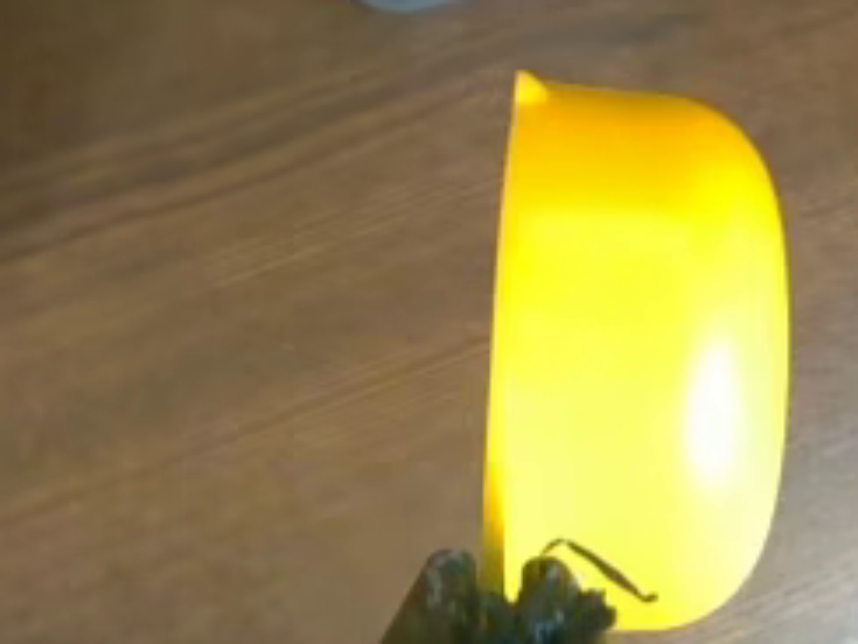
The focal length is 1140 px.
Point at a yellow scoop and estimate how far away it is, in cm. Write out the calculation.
Position in the image: (639, 386)
Edges: (496, 346), (787, 364)
Size in pixels = √((787 − 496)² + (364 − 346)²) = 292 px
Physical size ≈ 2.6 cm
Depth = focal length × physical size / size in pixels = 1140 × 2.6 / 292 = 10.2 cm
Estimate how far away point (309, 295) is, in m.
0.351
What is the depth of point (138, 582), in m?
0.331
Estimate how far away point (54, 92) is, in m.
0.360
